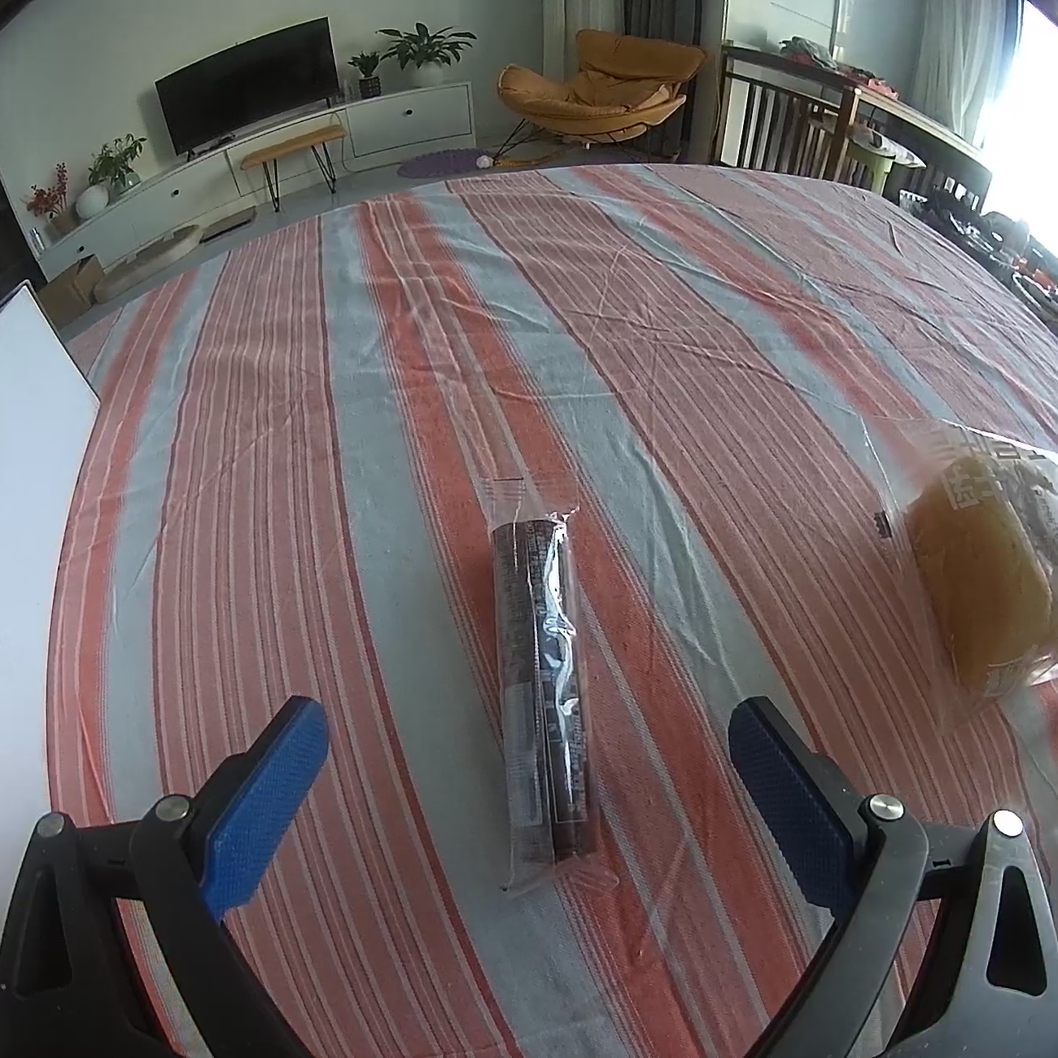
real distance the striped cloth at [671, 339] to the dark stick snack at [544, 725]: 170 mm
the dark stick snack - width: 18 mm
